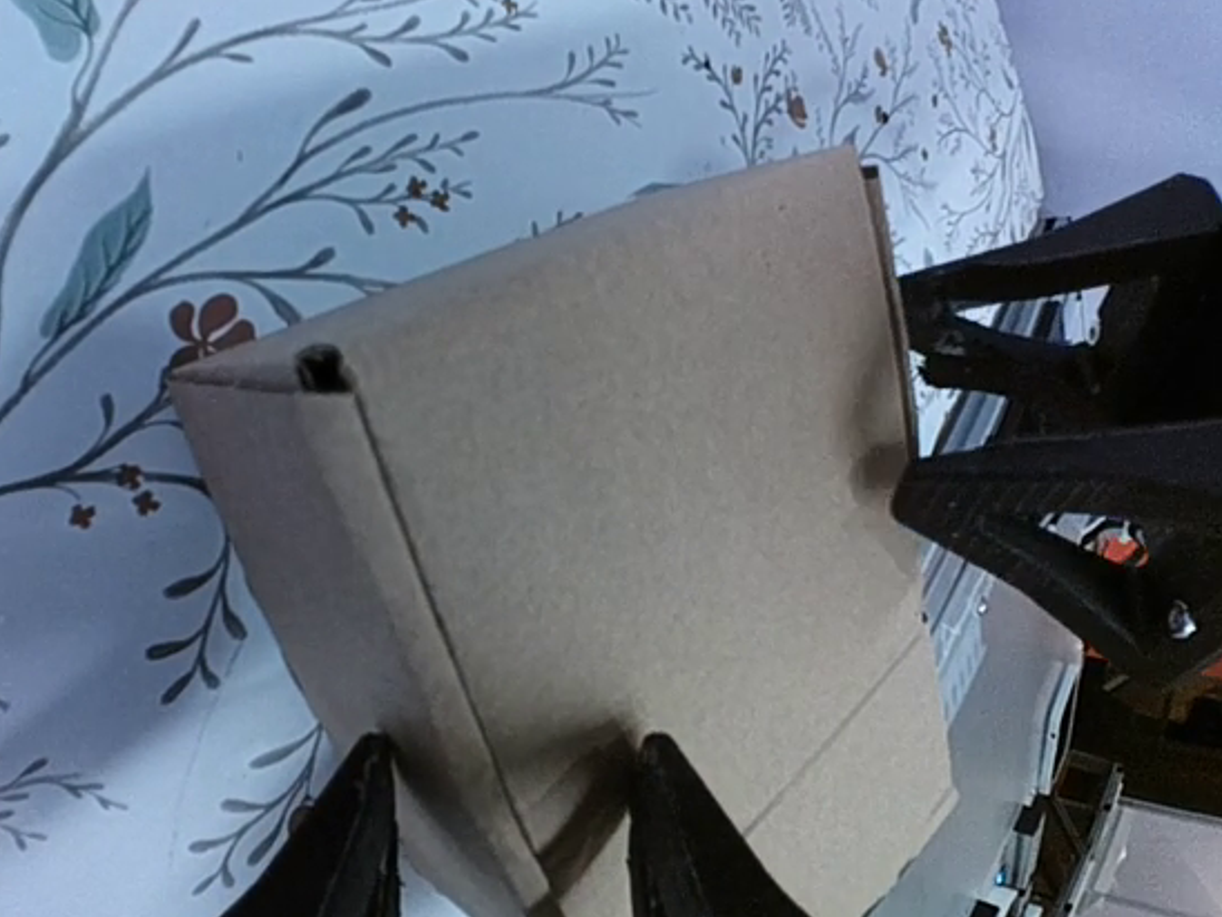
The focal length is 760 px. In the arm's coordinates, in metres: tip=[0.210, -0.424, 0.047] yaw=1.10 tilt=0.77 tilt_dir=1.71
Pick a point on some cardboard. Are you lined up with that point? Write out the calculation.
Cardboard: at (556, 514)
Spot straight below the gripper: (515, 773)
Error right in the picture ~ -0.004 m
Error up in the picture ~ 0.038 m
Picture right, in the arm's axes = (cos(yaw), sin(yaw)) = (cos(1.10), sin(1.10)) = (0.454, 0.891)
Picture up, in the arm's axes = (-sin(yaw), cos(yaw)) = (-0.891, 0.454)
Move = error right * picture right + error up * picture up = -0.004 * (0.454, 0.891) + 0.038 * (-0.891, 0.454) = (-0.036, 0.014) m
New position = tip + move = (0.210, -0.424) + (-0.036, 0.014) = (0.174, -0.410) m
Length of the move = sqrt((-0.036)**2 + 0.014**2) = 0.039 m
Lined up (within 0.02 m)? 0.039 >= 0.02, so no
